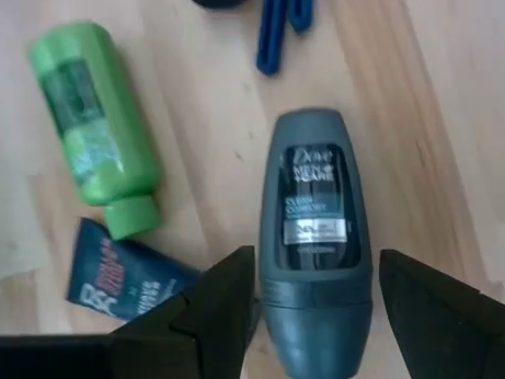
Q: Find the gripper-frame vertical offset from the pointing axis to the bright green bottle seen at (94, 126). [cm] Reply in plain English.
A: 3.3 centimetres up relative to the gripper axis.
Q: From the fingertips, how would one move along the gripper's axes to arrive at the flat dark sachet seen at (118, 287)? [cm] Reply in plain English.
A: The fingertips need to go 9.1 centimetres to the left, 4.3 centimetres down and 4.9 centimetres forward.
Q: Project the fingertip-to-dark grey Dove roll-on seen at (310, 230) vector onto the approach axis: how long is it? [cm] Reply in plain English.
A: Around 2.8 centimetres forward.
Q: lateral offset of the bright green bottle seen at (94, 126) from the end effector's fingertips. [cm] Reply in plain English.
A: It comes to 9.5 centimetres to the left.
